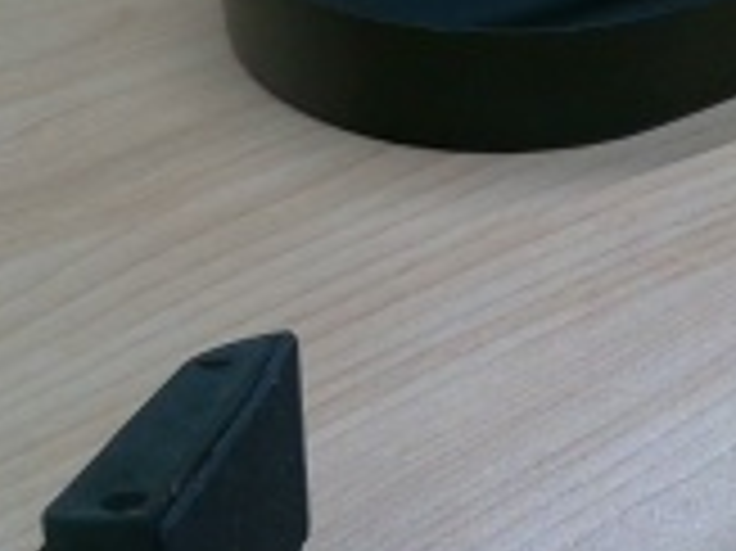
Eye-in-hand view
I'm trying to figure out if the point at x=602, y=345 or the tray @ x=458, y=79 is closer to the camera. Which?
point at x=602, y=345
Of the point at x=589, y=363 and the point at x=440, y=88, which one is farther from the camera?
point at x=440, y=88
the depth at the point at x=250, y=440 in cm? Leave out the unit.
8
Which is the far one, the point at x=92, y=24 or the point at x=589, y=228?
point at x=92, y=24
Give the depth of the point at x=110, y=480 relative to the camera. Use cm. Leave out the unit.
7
